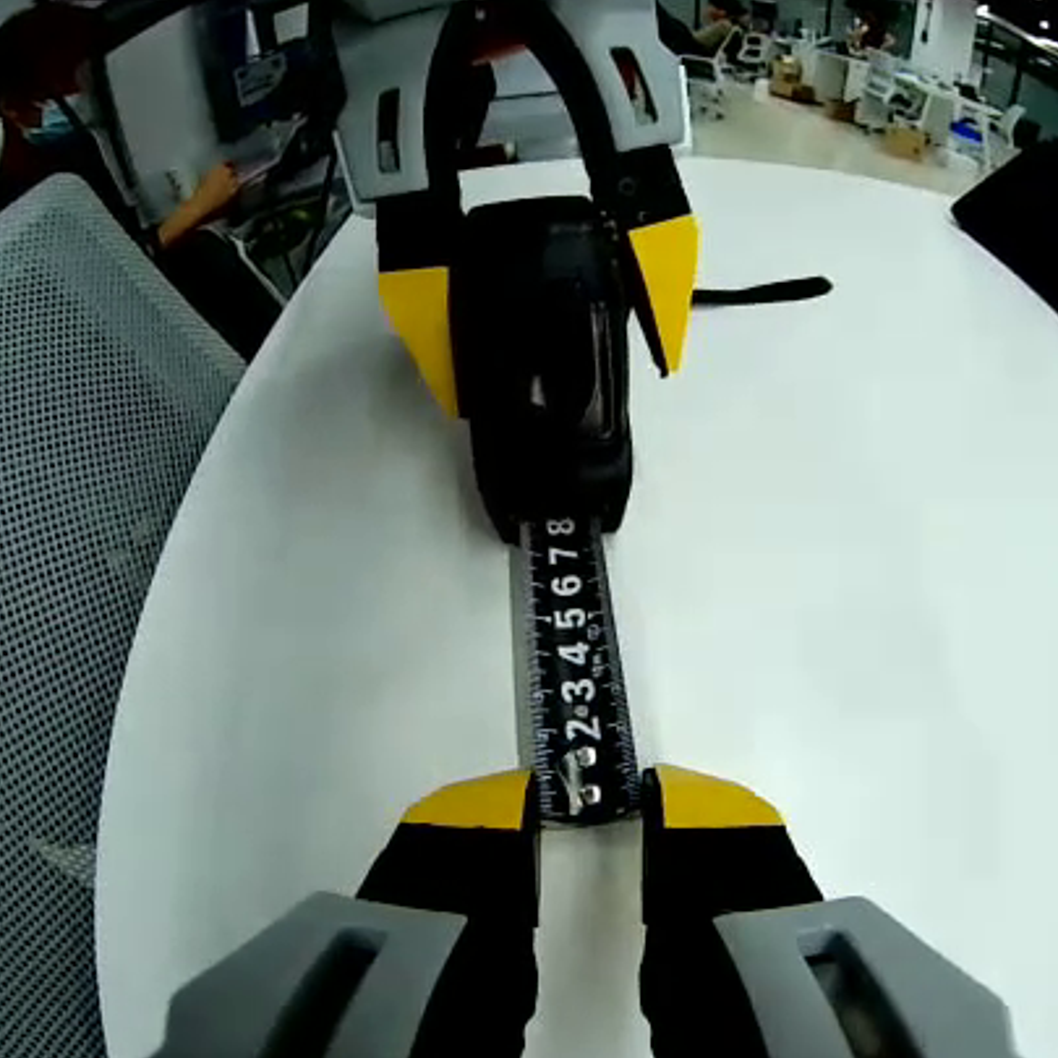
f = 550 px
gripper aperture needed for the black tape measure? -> 22 mm
